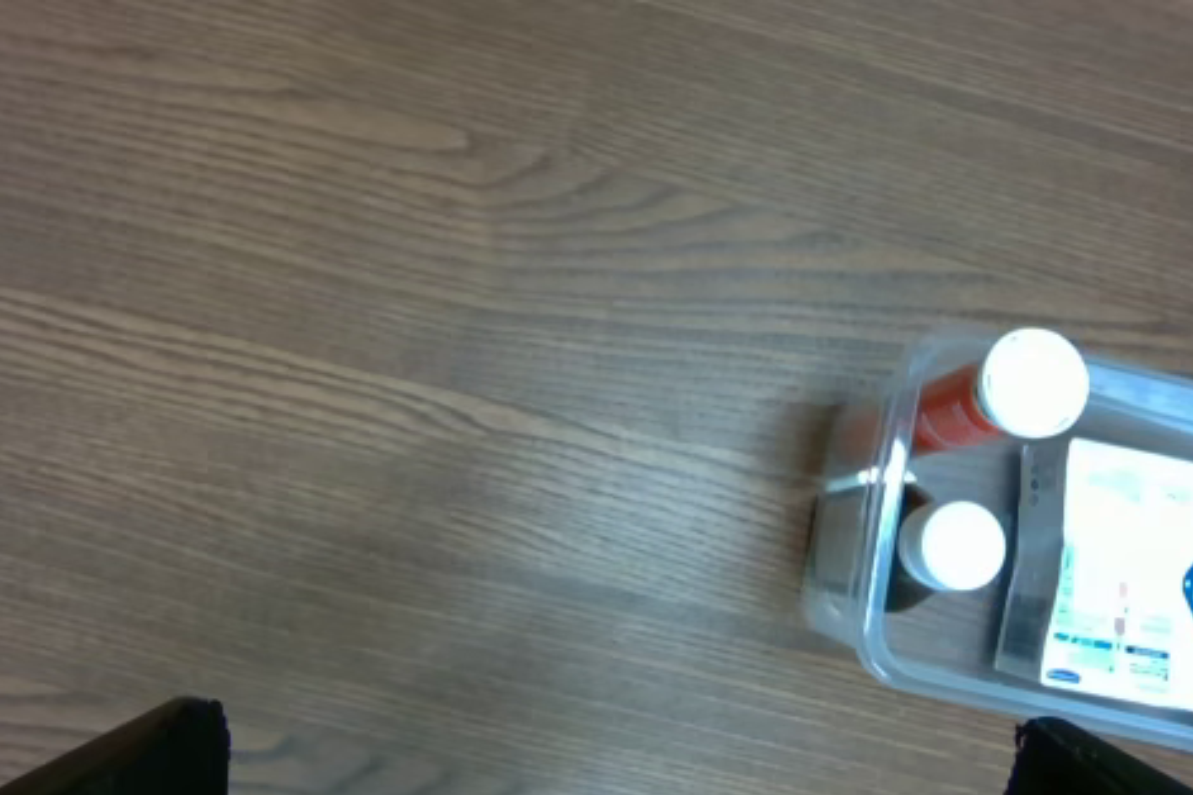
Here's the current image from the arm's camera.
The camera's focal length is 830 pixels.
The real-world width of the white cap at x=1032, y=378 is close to 3.4 cm.
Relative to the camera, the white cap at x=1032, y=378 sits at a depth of 25.4 cm.
